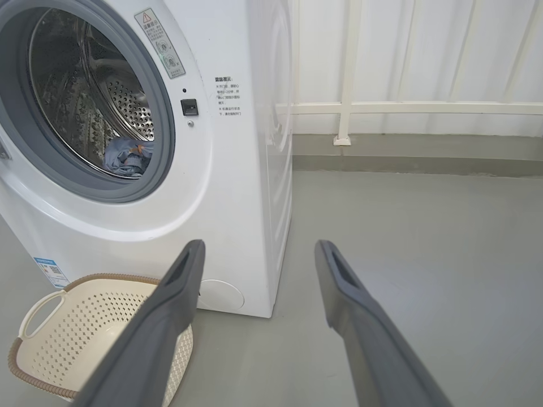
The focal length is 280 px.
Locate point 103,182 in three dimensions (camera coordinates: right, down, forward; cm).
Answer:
(-30.9, -3.8, 49.1)

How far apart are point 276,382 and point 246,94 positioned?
1.546 feet

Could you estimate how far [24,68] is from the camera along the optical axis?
427 millimetres

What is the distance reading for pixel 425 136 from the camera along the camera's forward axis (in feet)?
3.789

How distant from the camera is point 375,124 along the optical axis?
1167mm

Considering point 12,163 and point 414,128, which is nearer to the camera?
point 12,163

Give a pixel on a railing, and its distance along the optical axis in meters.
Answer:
[455,107], 1.019 meters

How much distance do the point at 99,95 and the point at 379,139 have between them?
1.007 meters

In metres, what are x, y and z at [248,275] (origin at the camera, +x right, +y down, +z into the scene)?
(-0.041, 0.129, 0.498)

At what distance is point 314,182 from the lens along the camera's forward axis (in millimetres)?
1040

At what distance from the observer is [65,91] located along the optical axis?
616 millimetres

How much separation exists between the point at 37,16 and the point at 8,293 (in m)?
0.704

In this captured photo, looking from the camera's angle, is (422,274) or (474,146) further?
(474,146)

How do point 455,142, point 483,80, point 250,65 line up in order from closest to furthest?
point 250,65 < point 483,80 < point 455,142

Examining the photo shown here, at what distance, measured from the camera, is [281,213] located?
2.102ft

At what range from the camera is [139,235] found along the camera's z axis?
498mm

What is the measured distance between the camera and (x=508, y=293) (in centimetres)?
60.7

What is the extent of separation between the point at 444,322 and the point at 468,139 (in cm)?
83.8
